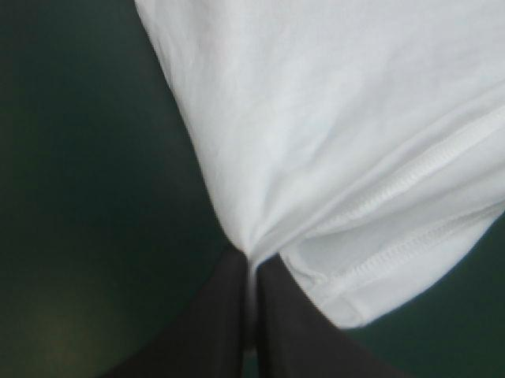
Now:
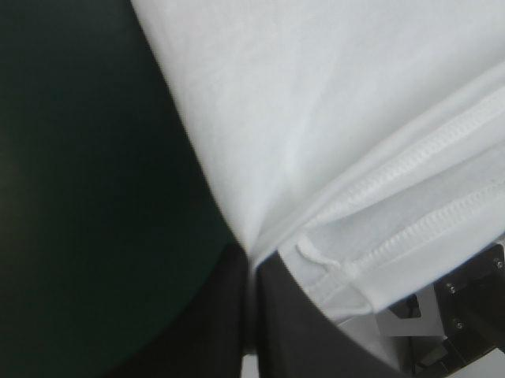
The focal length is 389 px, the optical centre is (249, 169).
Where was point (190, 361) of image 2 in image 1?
on the gripper
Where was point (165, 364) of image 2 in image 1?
on the gripper
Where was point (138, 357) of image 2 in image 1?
on the gripper
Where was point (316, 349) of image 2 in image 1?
on the gripper
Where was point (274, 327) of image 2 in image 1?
on the gripper
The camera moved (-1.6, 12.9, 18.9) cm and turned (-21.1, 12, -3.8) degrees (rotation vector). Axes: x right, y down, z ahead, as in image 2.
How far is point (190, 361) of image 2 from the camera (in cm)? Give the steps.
Same point in image 1: it moves with the camera, so can't triangulate
Depth by eye ≈ 6.2 cm
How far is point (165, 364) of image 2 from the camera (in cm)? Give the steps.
Same point in image 1: it moves with the camera, so can't triangulate
Depth by eye ≈ 6.1 cm
